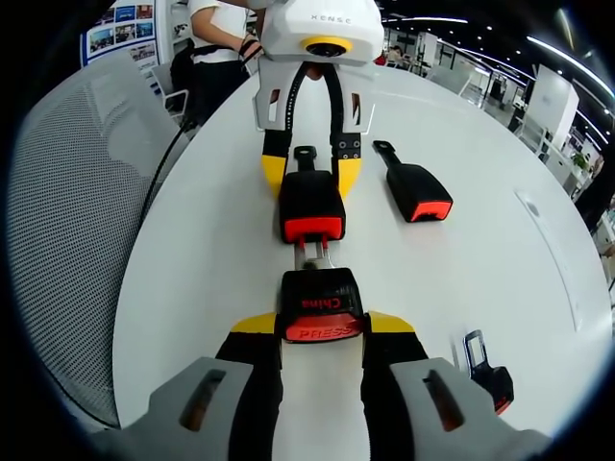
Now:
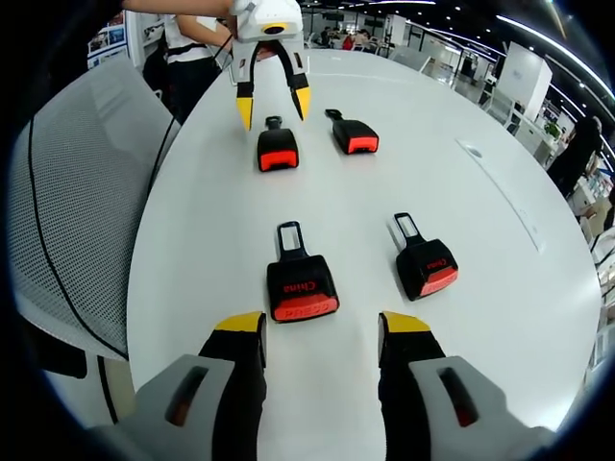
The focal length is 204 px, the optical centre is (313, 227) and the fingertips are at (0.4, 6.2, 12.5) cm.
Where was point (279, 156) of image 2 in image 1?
[316, 223]
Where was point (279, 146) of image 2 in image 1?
[316, 208]
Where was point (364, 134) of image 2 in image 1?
[435, 197]
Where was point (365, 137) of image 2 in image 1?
[436, 202]
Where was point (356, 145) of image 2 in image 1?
[424, 212]
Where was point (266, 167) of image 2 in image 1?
[295, 238]
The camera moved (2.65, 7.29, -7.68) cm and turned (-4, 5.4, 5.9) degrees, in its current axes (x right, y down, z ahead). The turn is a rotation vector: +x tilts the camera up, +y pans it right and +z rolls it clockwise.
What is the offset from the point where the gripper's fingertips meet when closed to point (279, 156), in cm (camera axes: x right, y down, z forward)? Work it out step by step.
Same point in image 1: (316, 223)
Lens distortion: too large to triangulate
Depth ≈ 22.9 cm
Right of the camera ≈ -4.1 cm
Down from the camera ≈ -8.5 cm
Offset = (right, down, depth) - fingertips = (-4.1, -8.5, 22.9) - (0.4, 6.2, 12.5) = (-4.5, -14.7, 10.4) cm
Is that point where the fingertips would close? no
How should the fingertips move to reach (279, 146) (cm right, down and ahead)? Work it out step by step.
Same point in image 1: (316, 208)
Lens distortion: too large to triangulate
Depth ≈ 22.8 cm
Right of the camera ≈ -4.1 cm
Down from the camera ≈ -9.7 cm
Offset = (right, down, depth) - fingertips = (-4.1, -9.7, 22.8) - (0.4, 6.2, 12.5) = (-4.5, -15.9, 10.3) cm
Is that point where the fingertips would close? no
